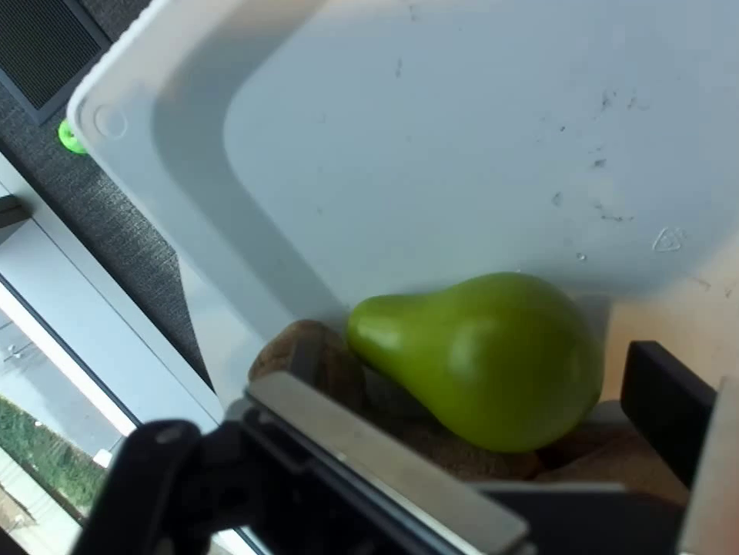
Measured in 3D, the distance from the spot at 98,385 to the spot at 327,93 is 51.3 in.
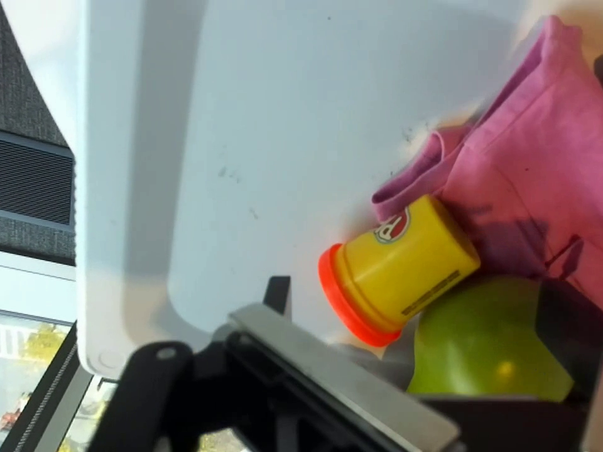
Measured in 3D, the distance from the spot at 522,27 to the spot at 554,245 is 3.8 in.
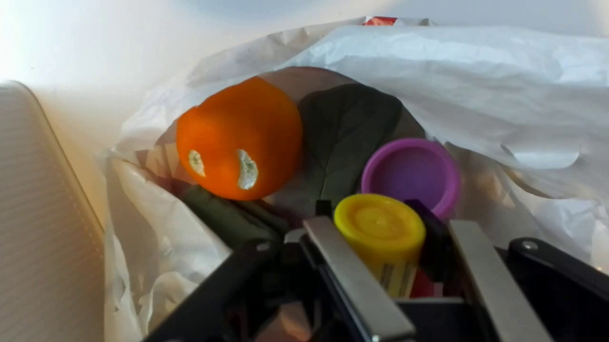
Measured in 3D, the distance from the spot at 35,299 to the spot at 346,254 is 8.5 in.
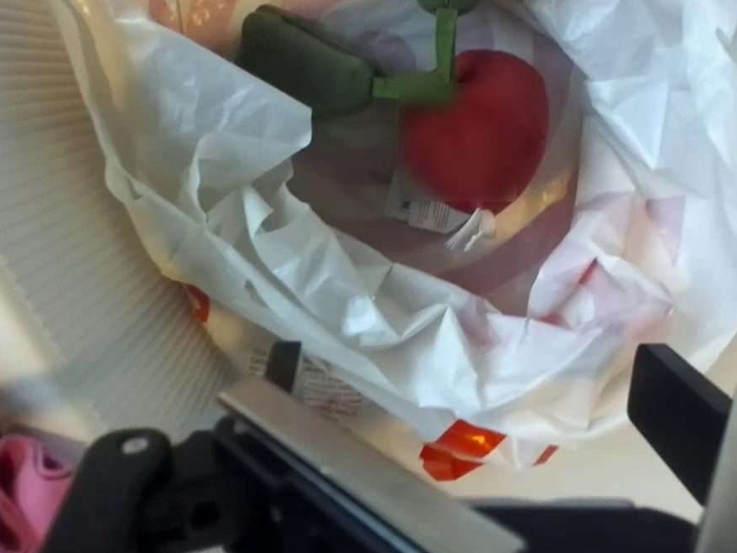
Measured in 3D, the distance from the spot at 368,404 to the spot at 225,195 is 6.6 in.
